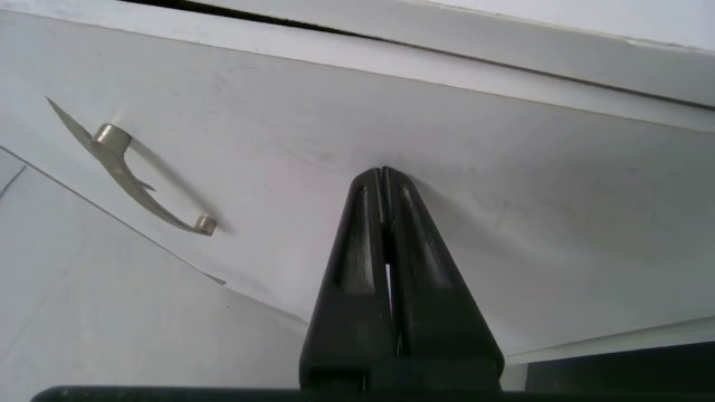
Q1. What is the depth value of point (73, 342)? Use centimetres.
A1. 82.4 centimetres

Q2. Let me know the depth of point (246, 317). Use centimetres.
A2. 80.0 centimetres

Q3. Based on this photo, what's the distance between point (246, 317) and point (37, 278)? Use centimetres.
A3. 55.0 centimetres

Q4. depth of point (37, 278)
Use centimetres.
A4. 88.8 centimetres

